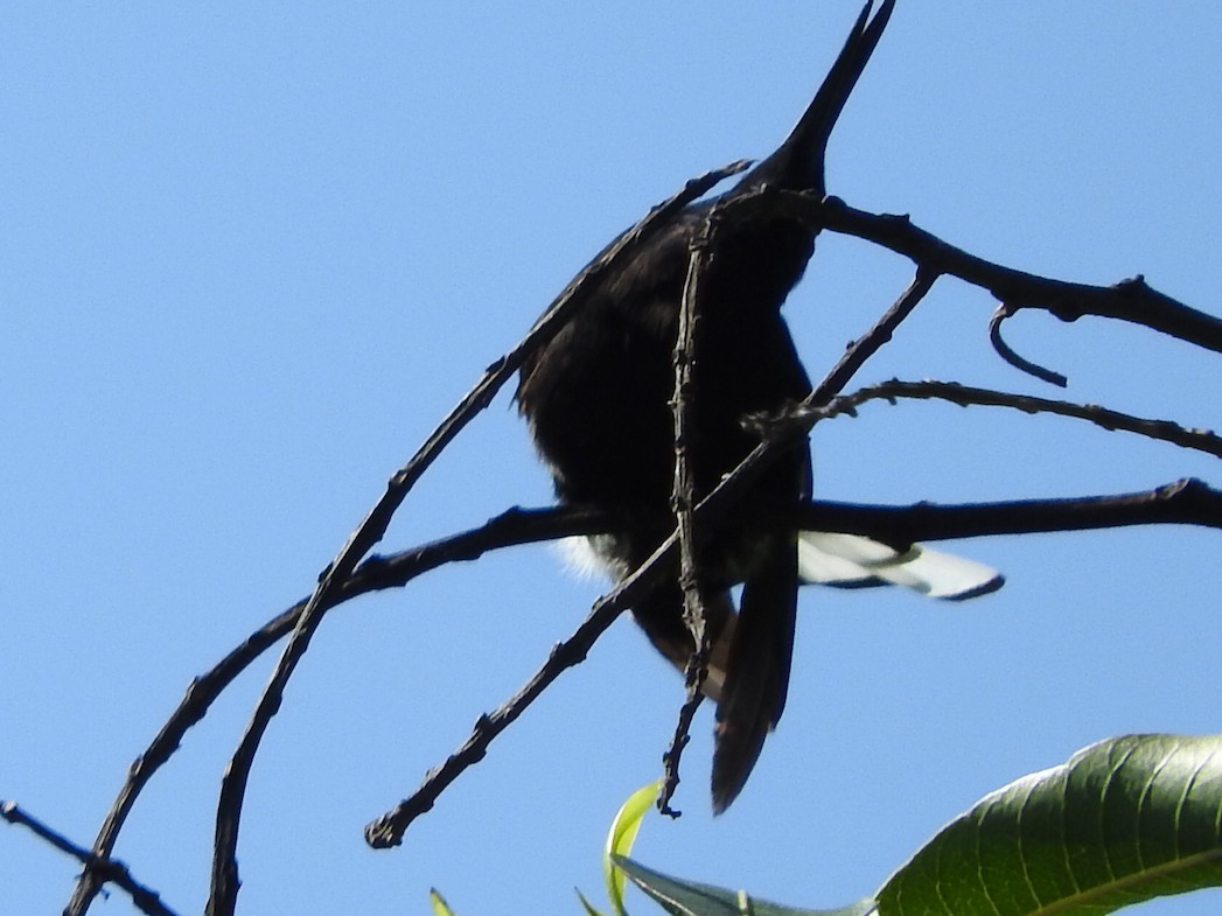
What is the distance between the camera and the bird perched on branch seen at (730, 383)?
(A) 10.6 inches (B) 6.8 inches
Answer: (A)
